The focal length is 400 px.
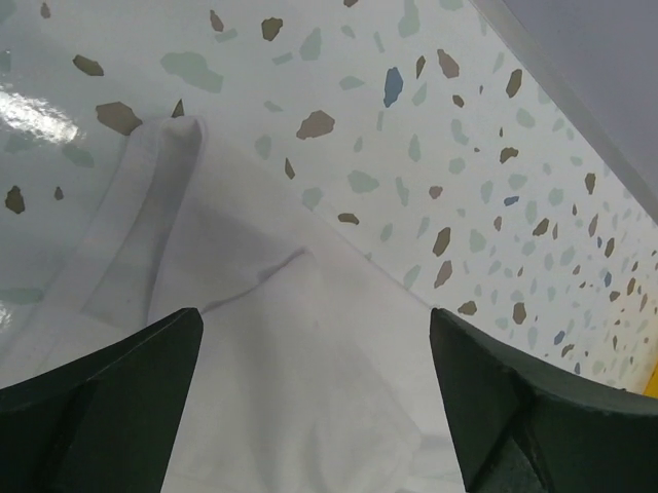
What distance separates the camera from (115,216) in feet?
0.560

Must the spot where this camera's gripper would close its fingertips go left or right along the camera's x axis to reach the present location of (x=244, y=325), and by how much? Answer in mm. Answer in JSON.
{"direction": "left", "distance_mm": 40}

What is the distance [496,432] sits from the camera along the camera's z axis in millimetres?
90

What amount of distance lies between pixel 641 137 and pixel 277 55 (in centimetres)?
32.8

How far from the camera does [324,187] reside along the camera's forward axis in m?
0.216

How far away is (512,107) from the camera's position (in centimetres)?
27.3

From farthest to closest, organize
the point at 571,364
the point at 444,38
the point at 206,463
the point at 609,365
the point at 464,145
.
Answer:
the point at 609,365, the point at 571,364, the point at 464,145, the point at 444,38, the point at 206,463

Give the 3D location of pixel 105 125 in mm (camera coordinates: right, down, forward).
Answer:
(-94, -51, 162)

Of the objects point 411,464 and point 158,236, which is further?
point 411,464

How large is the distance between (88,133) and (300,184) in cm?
9.6

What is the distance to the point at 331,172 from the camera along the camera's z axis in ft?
0.709

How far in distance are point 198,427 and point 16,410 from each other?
0.162 m

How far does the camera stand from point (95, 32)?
155 mm

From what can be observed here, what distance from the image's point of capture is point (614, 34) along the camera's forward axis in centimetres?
25.2

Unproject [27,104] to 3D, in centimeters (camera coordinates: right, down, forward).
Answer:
(-11.6, -5.5, 14.9)

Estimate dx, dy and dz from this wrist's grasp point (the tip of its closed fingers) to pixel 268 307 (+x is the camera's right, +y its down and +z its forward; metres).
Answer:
(-0.027, 0.006, 0.066)

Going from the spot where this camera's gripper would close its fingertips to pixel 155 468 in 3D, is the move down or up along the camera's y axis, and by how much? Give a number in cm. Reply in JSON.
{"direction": "down", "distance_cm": 3.6}

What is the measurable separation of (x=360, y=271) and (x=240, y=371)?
0.087 metres

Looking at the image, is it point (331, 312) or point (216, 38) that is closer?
point (216, 38)

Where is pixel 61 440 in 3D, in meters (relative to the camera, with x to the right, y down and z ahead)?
(-0.049, 0.034, 0.071)

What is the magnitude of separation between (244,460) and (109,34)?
0.219 m

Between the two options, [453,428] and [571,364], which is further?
[571,364]

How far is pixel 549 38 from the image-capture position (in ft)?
0.896

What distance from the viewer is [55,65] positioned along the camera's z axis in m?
0.151

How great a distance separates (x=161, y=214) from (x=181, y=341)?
0.074 meters

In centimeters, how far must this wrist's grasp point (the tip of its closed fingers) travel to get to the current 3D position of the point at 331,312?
8.7

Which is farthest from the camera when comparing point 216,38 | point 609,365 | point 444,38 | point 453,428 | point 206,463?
point 609,365
